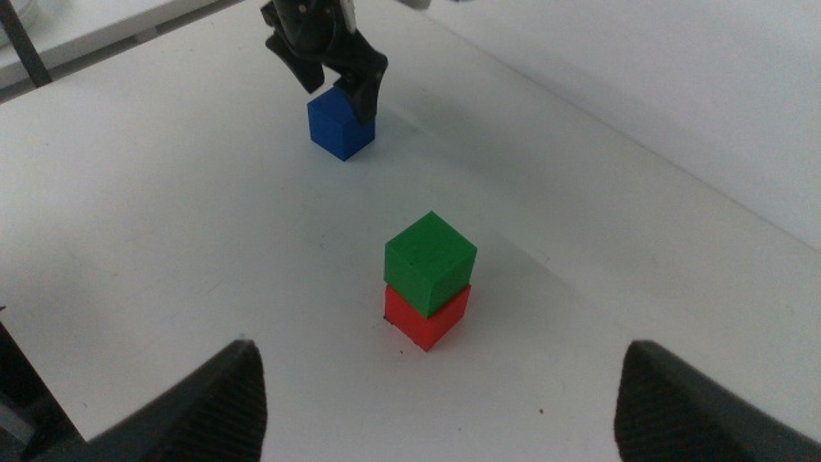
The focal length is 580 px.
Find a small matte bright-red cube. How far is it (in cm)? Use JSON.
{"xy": [423, 329], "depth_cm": 47.3}
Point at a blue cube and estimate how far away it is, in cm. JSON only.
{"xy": [340, 134], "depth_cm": 59.8}
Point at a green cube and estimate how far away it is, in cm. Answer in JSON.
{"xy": [429, 254], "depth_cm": 42.7}
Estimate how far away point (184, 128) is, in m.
0.639
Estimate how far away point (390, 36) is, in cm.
75.8
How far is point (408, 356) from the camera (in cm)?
49.2
